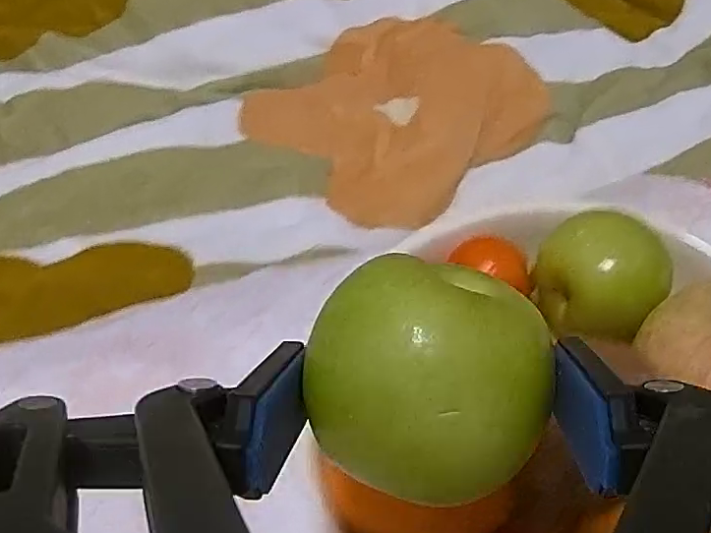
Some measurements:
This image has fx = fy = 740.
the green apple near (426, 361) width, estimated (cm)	4.7
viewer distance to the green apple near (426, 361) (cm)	12.3
